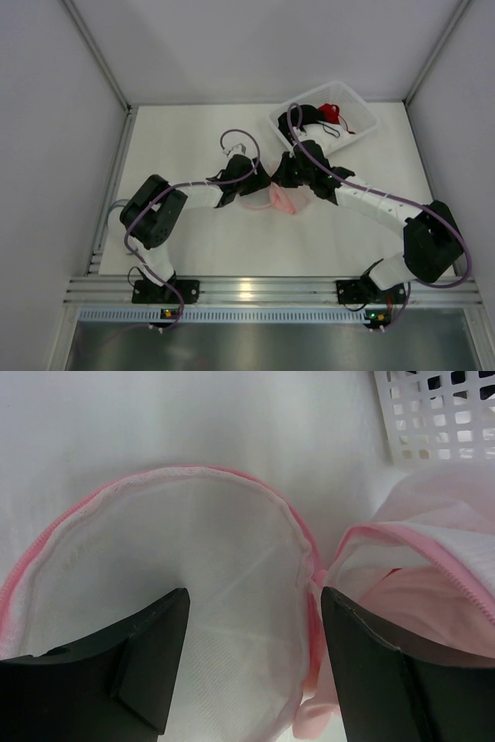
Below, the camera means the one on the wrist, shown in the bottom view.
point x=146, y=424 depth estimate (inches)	5.1
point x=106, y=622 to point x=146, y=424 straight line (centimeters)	8.7
